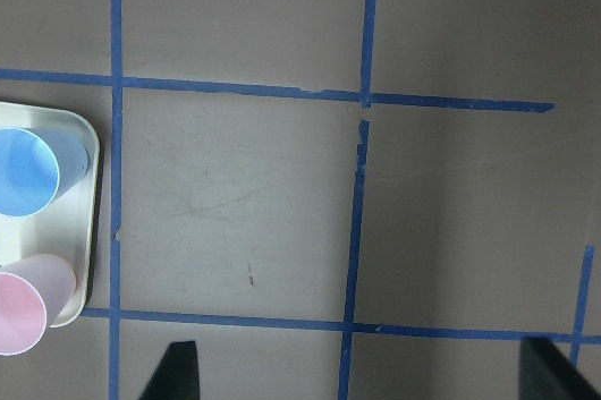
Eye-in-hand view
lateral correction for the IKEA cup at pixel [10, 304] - Left.
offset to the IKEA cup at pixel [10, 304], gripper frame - Left by 28.4 cm, then down by 10.2 cm, then forward by 29.7 cm.
